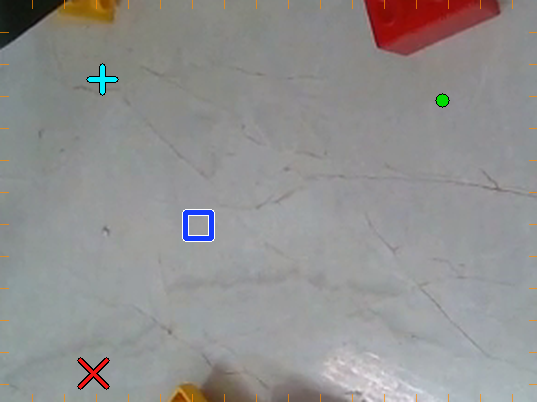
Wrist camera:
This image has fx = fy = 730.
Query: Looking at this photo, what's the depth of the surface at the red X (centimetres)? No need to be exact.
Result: 33 centimeters
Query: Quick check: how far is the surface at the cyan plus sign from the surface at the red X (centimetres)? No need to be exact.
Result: 13 centimeters
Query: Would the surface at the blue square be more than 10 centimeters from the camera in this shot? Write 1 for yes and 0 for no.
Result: 1
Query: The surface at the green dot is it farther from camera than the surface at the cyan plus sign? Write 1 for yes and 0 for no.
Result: 0
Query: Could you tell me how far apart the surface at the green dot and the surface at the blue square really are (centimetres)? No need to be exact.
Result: 11 centimeters
